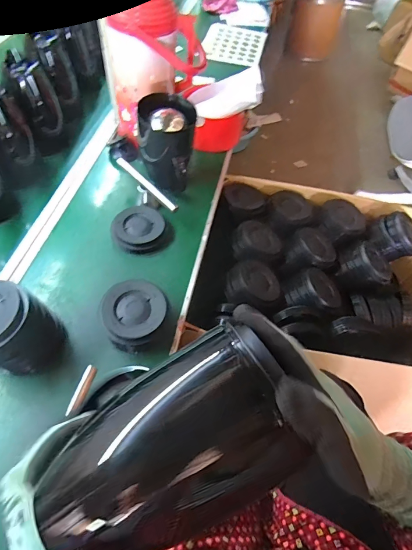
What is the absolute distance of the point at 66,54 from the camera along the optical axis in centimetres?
92.3

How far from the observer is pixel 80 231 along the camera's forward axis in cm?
79.8

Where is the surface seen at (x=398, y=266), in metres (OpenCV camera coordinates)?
(0.588, -0.026, 1.058)

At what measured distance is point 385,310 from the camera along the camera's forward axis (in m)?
0.815

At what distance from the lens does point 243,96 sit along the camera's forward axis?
2.892ft

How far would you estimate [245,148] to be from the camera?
2.301 meters

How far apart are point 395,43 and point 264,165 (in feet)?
3.370

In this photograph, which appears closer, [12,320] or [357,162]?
[12,320]

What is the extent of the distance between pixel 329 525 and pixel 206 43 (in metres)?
1.560

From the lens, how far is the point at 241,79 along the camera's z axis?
95.8 centimetres

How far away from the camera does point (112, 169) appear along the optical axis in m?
0.906

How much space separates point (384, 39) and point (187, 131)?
7.262 ft

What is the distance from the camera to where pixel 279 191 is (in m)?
0.942

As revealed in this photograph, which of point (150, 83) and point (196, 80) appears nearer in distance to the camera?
point (150, 83)

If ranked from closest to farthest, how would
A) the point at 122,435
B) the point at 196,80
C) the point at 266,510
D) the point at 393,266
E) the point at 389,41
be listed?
the point at 122,435 → the point at 266,510 → the point at 393,266 → the point at 196,80 → the point at 389,41

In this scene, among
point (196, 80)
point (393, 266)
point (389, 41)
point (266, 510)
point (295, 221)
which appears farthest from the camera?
point (389, 41)

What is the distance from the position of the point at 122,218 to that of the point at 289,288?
1.355ft

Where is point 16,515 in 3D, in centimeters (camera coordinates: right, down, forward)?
(-14.2, 18.1, 26.1)

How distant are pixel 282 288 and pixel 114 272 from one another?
1.276 feet

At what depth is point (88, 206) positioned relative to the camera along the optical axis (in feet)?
2.782

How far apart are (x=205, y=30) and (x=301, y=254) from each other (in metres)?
1.171

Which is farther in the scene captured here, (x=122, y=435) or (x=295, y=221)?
(x=295, y=221)

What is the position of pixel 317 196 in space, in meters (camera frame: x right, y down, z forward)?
(0.312, -0.221, 0.973)
